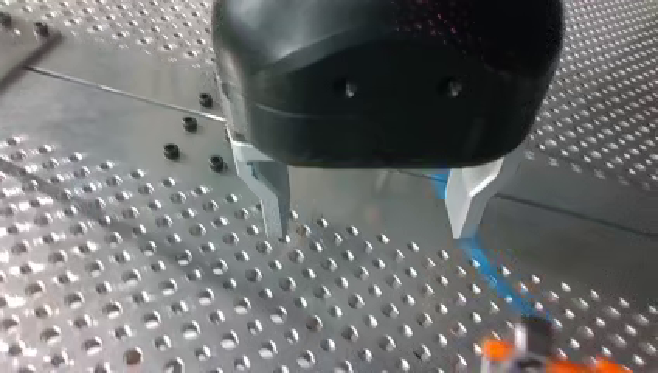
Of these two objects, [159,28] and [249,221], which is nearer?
[249,221]

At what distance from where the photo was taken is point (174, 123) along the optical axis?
0.335m

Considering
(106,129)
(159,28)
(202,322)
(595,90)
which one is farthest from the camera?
(595,90)

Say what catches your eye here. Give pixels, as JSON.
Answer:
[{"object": "blue cable", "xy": [491, 271]}]

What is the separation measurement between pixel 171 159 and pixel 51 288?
10.8 centimetres

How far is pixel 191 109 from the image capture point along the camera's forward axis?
348 mm

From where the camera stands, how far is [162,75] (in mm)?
368

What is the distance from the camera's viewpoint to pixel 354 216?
1.026 ft

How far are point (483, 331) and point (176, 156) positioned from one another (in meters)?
0.222

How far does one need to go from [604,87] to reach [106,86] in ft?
1.522

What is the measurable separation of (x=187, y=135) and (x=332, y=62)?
27.7 centimetres

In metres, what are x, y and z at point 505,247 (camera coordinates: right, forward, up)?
(0.117, 0.322, -0.035)

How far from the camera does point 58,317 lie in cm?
23.1

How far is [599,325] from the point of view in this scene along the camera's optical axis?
0.960 feet

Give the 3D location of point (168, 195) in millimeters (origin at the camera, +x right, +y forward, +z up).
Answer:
(-102, 293, 1)

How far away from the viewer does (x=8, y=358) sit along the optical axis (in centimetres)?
21.5

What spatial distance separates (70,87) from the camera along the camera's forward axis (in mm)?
339

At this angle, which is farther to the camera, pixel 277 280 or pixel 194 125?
pixel 194 125
